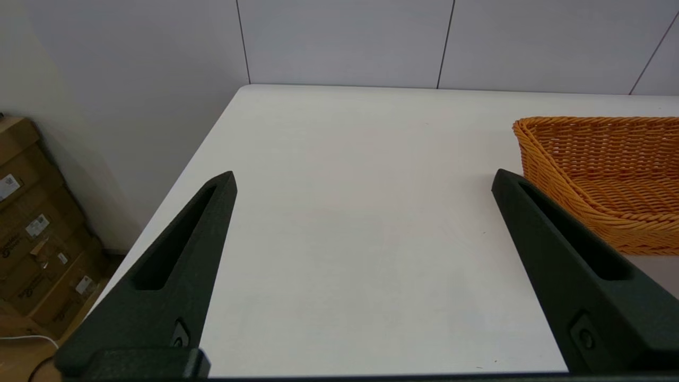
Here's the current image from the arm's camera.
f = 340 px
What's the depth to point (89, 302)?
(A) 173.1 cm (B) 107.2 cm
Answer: B
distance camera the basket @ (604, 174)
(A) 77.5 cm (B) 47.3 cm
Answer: B
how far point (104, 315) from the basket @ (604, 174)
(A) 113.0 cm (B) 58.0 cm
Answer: B
